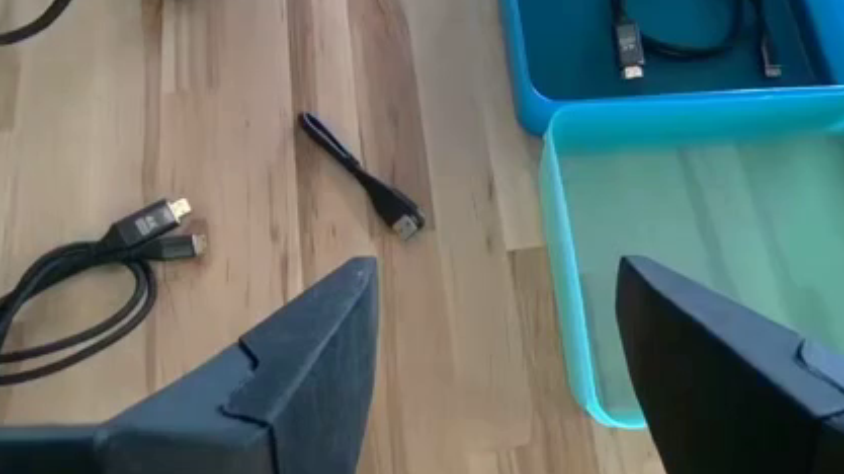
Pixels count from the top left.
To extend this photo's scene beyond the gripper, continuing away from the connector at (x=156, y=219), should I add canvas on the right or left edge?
right
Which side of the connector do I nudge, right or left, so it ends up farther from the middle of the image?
right
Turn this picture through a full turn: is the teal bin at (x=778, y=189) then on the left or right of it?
right
